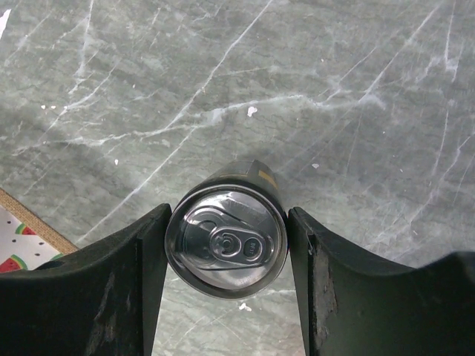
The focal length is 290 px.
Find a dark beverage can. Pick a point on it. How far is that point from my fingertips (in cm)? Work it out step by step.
Where the fingertips would meet: at (237, 208), depth: about 14.9 cm
Dark beverage can: at (226, 248), depth: about 12.7 cm
Forward = object depth - fingertip depth = 12.7 - 14.9 = -2.2 cm
Right of the fingertips: about -0.4 cm
Down from the fingertips: about 1.5 cm
Straight-line distance = sqrt(forward^2 + right^2 + down^2) = sqrt((-2.2)^2 + (-0.4)^2 + 1.5^2) = 2.7 cm
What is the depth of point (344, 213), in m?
0.267
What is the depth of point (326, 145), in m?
0.263
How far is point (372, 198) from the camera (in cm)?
26.3
